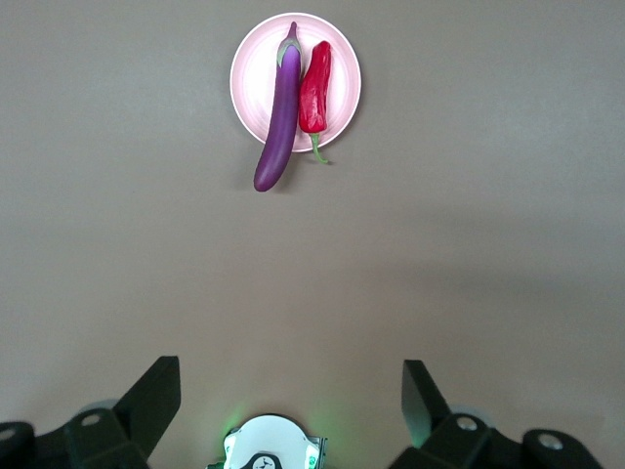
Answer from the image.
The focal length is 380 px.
Input: Based on this photo, what's the distance between the purple eggplant at 277,117 and pixel 293,386?
Output: 0.489 m
Input: How far from the camera would you say the purple eggplant at 277,117 is?
Output: 0.546 m
Input: In this picture, how far from the camera is pixel 0,193?
Output: 0.656 m
